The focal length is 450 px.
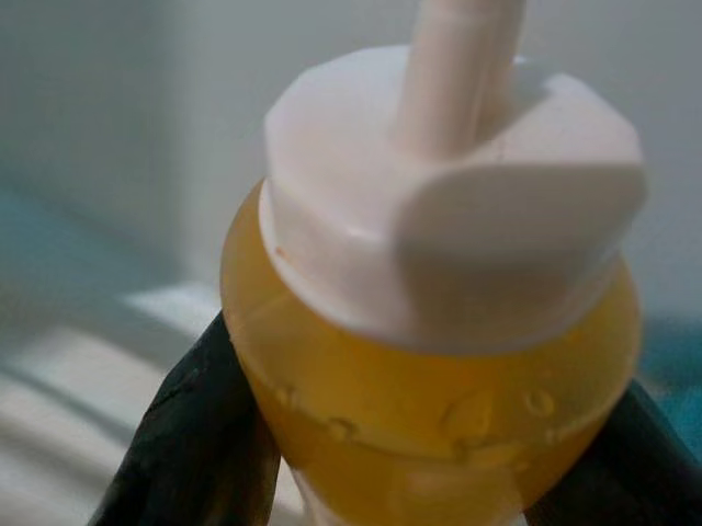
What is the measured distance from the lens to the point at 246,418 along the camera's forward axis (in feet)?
0.209

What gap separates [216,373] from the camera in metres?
0.063

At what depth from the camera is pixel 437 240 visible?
2.95 inches

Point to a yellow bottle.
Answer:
(428, 361)

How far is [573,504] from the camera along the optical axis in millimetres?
64

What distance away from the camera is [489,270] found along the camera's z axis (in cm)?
8.4

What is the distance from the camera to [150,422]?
2.35 inches

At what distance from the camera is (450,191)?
0.232 ft
